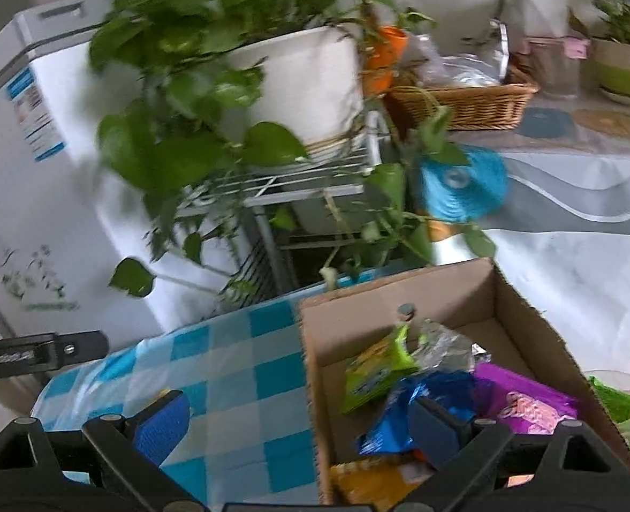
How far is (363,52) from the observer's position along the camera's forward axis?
0.426 meters

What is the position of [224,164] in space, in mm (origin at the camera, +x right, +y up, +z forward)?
(-82, 84, 351)

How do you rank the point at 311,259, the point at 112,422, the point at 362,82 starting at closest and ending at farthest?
the point at 112,422 < the point at 362,82 < the point at 311,259

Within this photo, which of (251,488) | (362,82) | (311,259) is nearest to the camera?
(251,488)

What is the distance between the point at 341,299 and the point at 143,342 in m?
0.315

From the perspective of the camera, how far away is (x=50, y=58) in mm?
332

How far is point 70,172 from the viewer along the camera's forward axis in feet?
1.266

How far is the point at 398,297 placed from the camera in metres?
0.352

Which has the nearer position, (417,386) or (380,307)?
(417,386)

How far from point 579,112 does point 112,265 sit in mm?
684

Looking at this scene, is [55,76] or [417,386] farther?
[55,76]

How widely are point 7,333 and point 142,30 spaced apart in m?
0.792

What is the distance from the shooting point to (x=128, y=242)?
45.7 cm

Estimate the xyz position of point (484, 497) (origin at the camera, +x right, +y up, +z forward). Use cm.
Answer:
(2.9, -3.9, 5.3)

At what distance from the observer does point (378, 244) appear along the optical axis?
407 millimetres

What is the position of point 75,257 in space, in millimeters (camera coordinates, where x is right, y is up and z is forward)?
(-321, 4, 468)

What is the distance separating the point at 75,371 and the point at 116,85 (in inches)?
16.01

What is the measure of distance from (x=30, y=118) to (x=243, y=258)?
0.447 m

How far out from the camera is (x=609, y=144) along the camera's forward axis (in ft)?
1.198

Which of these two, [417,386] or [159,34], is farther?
[159,34]

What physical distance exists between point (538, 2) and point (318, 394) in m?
0.618

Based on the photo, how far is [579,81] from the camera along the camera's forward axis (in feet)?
1.680

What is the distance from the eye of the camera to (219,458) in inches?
12.44
